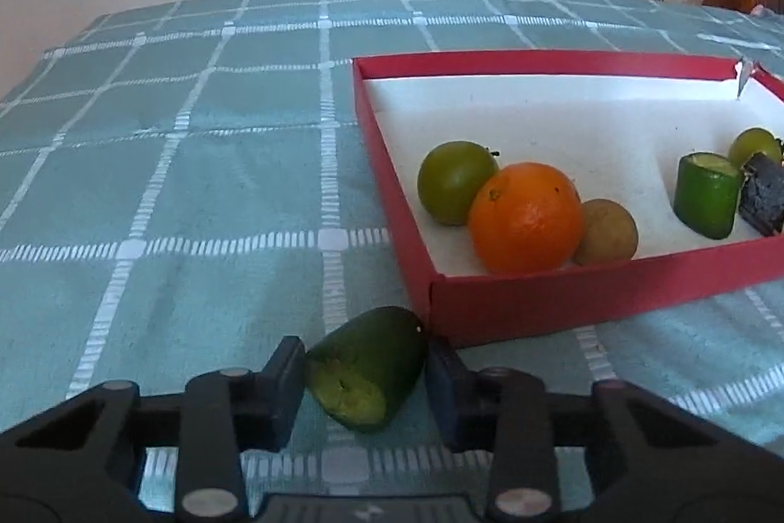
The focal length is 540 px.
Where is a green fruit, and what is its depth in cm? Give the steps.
Pixel: (451, 174)
Endpoints: (430, 214), (474, 143)
Size in the image = √((474 - 430)² + (214 - 143)²) = 84 px
Actual size ≈ 3.4 cm
Depth = focal length × actual size / size in the image = 540 × 3.4 / 84 = 21.9 cm
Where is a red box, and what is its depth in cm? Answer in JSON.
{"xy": [467, 307], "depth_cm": 16.2}
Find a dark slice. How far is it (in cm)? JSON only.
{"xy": [775, 197], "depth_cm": 20.0}
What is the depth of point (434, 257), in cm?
20.9
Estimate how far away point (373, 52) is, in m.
0.414
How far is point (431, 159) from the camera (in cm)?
21.9
